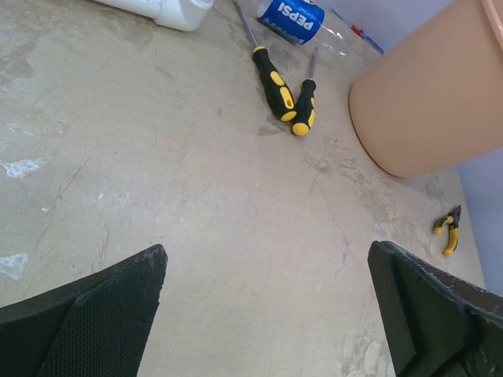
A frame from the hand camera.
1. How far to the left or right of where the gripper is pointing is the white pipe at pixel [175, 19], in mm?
For the white pipe at pixel [175, 19]: 114 millimetres to the left.
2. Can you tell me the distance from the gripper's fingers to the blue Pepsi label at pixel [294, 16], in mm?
Something like 408 millimetres.
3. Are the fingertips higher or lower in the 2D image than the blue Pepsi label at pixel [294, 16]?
In the 2D image, the fingertips appear lower than the blue Pepsi label at pixel [294, 16].
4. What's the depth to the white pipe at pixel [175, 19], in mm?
I'd estimate 356 millimetres.
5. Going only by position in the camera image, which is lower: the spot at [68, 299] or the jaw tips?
The spot at [68, 299] is lower in the camera image.
